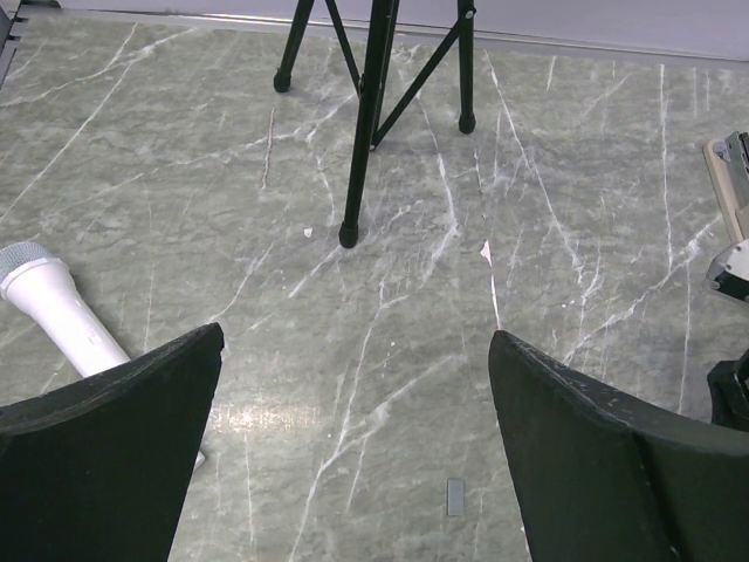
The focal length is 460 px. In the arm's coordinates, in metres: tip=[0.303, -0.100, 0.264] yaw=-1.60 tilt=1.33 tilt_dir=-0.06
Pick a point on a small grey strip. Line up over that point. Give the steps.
Small grey strip: pixel (457, 485)
Spot straight below the gripper: (325, 435)
Offset right in the picture ≈ 0.108 m
Offset up in the picture ≈ -0.035 m
Picture right, in the arm's axes = (cos(yaw), sin(yaw)) = (cos(-1.60), sin(-1.60)) = (-0.029, -1.000)
Picture up, in the arm's axes = (-sin(yaw), cos(yaw)) = (1.000, -0.029)
Move = offset right · picture right + offset up · picture up = 0.108 · (-0.029, -1.000) + (-0.035) · (1.000, -0.029) = (-0.038, -0.107) m
Goal = tip + move = (0.303, -0.100) + (-0.038, -0.107) = (0.265, -0.207) m
Distance to move = √((-0.038)² + (-0.107)²) = 0.114 m
Lined up to begin with (within 0.02 m)? 0.114 ≥ 0.02, so no
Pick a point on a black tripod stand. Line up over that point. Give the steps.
Black tripod stand: pixel (370, 84)
Spot straight below the gripper: (325, 435)
Offset right in the picture ≈ 0.013 m
Offset up in the picture ≈ 0.216 m
Picture right, in the arm's axes = (cos(yaw), sin(yaw)) = (cos(-1.60), sin(-1.60)) = (-0.029, -1.000)
Picture up, in the arm's axes = (-sin(yaw), cos(yaw)) = (1.000, -0.029)
Move = offset right · picture right + offset up · picture up = 0.013 · (-0.029, -1.000) + 0.216 · (1.000, -0.029) = (0.216, -0.019) m
Goal = tip + move = (0.303, -0.100) + (0.216, -0.019) = (0.519, -0.119) m
Distance to move = √(0.216² + (-0.019)²) = 0.217 m
Lined up to begin with (within 0.02 m)? 0.217 ≥ 0.02, so no
